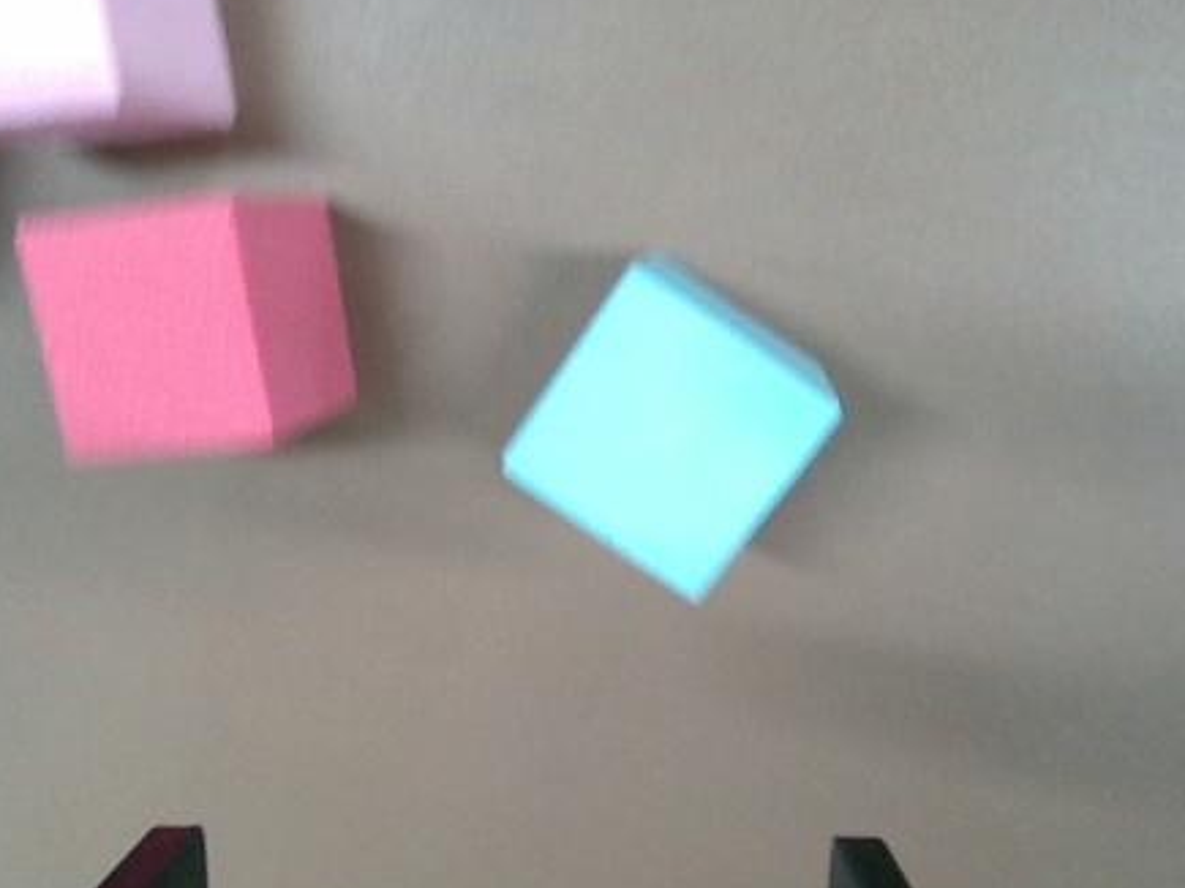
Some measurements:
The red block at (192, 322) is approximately 3.1 inches in width.
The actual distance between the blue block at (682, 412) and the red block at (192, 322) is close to 4.8 inches.
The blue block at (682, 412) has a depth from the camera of 9.7 inches.
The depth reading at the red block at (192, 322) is 10.2 inches.
